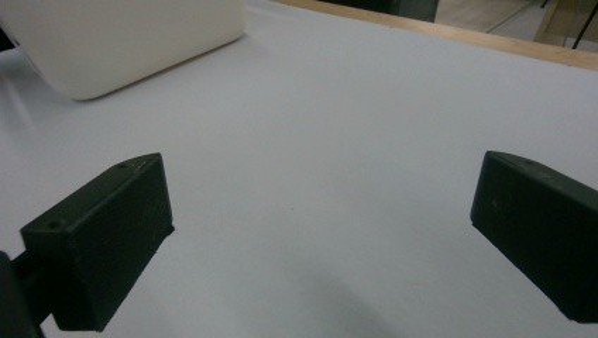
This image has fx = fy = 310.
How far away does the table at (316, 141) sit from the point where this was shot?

roughly 24.2 centimetres

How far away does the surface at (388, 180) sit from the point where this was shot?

roughly 20.4 centimetres

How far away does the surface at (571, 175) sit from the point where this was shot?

roughly 19.4 centimetres

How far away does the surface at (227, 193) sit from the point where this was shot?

roughly 20.8 centimetres

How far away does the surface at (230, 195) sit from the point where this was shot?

roughly 20.7 centimetres

